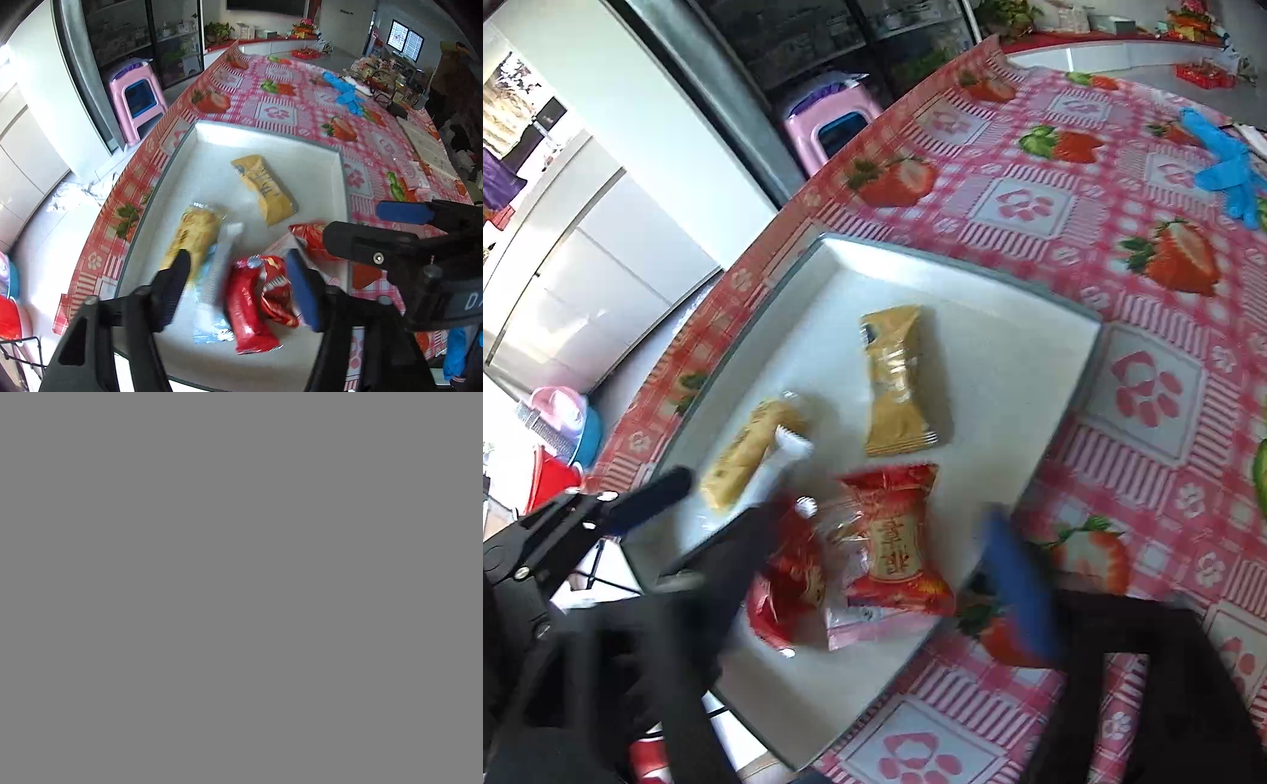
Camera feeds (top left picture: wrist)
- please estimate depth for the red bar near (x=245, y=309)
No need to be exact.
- 0.14 metres.
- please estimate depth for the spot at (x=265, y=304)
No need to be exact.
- 0.13 metres.
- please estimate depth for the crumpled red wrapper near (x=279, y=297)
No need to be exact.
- 0.13 metres.
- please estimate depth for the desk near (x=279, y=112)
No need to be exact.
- 0.33 metres.
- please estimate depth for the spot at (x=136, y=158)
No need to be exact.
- 0.19 metres.
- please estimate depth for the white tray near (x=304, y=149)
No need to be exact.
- 0.24 metres.
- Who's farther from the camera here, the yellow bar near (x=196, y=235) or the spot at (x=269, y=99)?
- The spot at (x=269, y=99).
